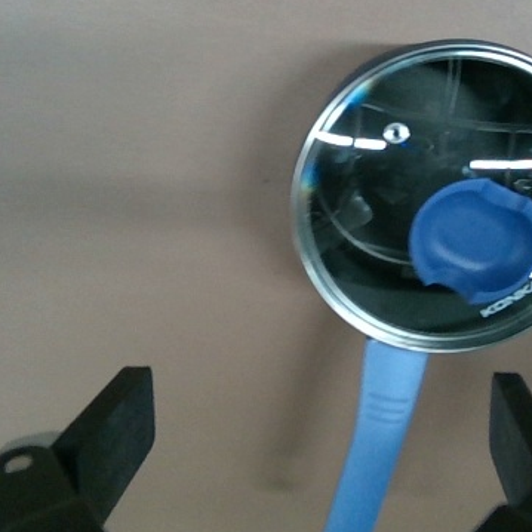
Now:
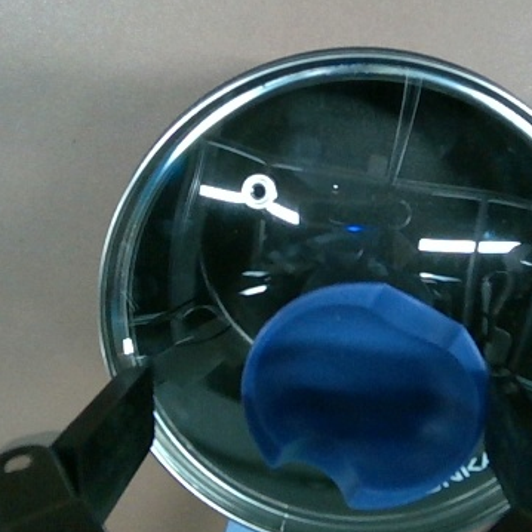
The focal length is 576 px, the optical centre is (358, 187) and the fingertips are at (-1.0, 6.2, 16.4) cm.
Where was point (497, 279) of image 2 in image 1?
[523, 184]
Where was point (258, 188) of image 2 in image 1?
[394, 131]
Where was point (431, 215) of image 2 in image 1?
[477, 144]
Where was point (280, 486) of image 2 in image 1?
[405, 318]
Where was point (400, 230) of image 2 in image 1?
[456, 156]
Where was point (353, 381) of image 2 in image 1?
[470, 234]
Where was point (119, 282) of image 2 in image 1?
[309, 195]
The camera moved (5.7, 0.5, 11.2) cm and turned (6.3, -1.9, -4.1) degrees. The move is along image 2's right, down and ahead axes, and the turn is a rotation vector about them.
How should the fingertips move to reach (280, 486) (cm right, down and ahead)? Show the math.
In image 1: (405, 318)
Lens distortion: small
Without the rotation = (405, 318) rotated by (-6.3, 1.9, 4.1) degrees = (414, 391)
Parallax in x = 414 − 280 = 134 px
Pixels from centre = 414 − 358 = 56 px
Depth = (focal length × move right − pixels from centre × move ahead) ÷ parallax = (576 × 5.7 − 56 × 11.2) ÷ 134 = (3283.2 − 627.2) ÷ 134 = 2656 ÷ 134 = 19.8 cm
Right of the camera = (x − centre x) × depth ÷ focal length = (280 − 358) × 19.8 ÷ 576 = -2.7 cm
Down from the camera = (y − centre y) × depth ÷ focal length = (486 − 187) × 19.8 ÷ 576 = 10.3 cm
From the fingertips = (right, down, depth) − fingertips = (-2.7, 10.3, 19.8) − (-1.0, 6.2, 16.4) = (-1.7, 4.1, 3.4) cm
Would closing now pinch that exact spot? no
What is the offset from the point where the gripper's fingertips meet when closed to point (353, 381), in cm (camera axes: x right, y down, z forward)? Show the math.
In image 1: (470, 234)
Lens distortion: small
Without the rotation = (470, 234) rotated by (-6.3, 1.9, 4.1) degrees = (486, 308)
Parallax in x = 486 − 353 = 133 px
Pixels from centre = 486 − 358 = 128 px
Depth = (focal length × move right − pixels from centre × move ahead) ÷ parallax = (576 × 5.7 − 128 × 11.2) ÷ 133 = (3283.2 − 1433.6) ÷ 133 = 1849.6 ÷ 133 = 13.9 cm
Right of the camera = (x − centre x) × depth ÷ focal length = (353 − 358) × 13.9 ÷ 576 = -0.1 cm
Down from the camera = (y − centre y) × depth ÷ focal length = (381 − 187) × 13.9 ÷ 576 = 4.7 cm
From the fingertips = (right, down, depth) − fingertips = (-0.1, 4.7, 13.9) − (-1.0, 6.2, 16.4) = (0.9, -1.5, -2.5) cm
Would closing now pinch that exact spot? maybe
